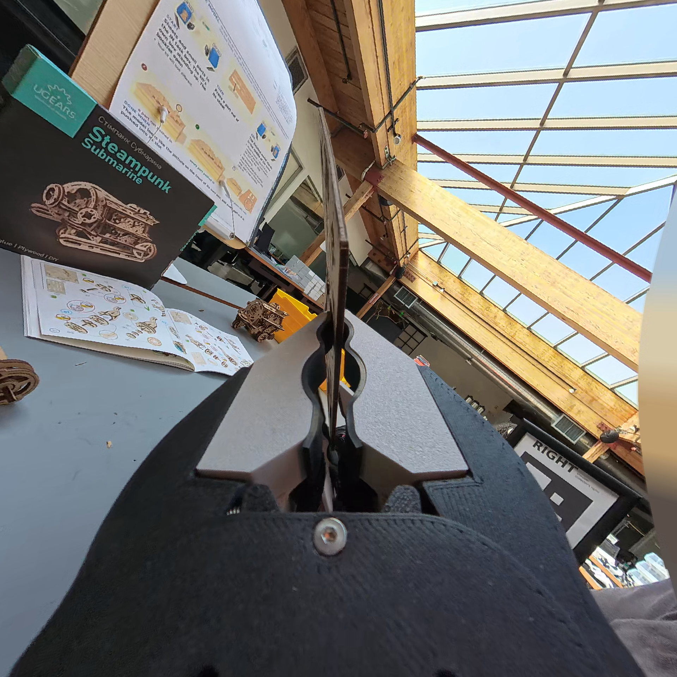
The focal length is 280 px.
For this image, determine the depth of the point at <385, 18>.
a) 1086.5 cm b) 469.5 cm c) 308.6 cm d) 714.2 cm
c
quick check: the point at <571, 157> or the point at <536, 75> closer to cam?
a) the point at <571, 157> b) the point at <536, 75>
b
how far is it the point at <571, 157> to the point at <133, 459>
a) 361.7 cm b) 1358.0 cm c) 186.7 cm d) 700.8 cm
d
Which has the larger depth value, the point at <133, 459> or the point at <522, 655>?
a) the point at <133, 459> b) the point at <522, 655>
a
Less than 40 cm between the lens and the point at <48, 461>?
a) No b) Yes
b
